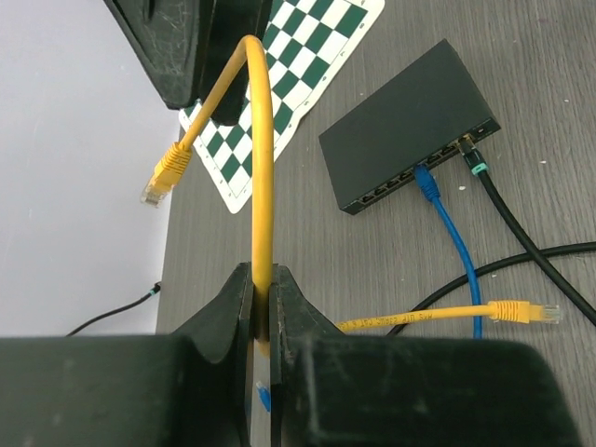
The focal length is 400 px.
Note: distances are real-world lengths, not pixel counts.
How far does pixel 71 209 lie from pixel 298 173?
14.76 inches

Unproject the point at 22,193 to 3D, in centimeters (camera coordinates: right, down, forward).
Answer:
(-40.9, -4.5, 56.4)

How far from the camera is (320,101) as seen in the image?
51.4 centimetres

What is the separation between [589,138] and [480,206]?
3.40 inches

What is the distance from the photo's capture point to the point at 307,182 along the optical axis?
0.49m

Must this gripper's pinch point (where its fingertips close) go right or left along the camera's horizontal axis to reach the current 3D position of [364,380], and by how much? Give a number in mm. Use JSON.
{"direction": "right", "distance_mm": 20}

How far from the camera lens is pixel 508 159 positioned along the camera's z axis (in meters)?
0.34

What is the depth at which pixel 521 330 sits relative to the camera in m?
0.30

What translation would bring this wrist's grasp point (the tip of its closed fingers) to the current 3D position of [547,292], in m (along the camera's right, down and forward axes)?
(0.193, 0.031, 0.152)

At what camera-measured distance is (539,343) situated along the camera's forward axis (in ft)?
0.97

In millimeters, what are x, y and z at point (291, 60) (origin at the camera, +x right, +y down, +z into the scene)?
(-11, -234, 576)

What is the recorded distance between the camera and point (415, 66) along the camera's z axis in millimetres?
395

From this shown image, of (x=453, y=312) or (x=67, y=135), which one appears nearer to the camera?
(x=453, y=312)

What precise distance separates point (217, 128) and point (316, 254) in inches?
12.87

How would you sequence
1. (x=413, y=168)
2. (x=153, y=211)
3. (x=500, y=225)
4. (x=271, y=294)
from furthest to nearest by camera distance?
1. (x=153, y=211)
2. (x=413, y=168)
3. (x=500, y=225)
4. (x=271, y=294)

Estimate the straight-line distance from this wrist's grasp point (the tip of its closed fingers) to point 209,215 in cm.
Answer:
49.5

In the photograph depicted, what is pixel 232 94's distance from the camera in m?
0.20

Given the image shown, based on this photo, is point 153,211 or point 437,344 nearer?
point 437,344

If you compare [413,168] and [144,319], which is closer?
[413,168]

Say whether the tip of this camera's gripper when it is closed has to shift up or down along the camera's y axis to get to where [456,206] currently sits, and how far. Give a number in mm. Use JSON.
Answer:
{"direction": "up", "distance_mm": 34}

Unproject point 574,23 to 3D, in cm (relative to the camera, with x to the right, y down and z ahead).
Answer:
(21.7, -15.8, 33.3)

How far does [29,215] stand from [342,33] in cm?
51.0

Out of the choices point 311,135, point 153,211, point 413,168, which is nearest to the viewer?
point 413,168

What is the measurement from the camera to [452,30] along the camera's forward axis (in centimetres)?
40.7

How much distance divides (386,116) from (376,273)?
0.507 ft

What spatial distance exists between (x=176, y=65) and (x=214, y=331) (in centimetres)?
11.6

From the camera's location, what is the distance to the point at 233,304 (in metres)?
0.10
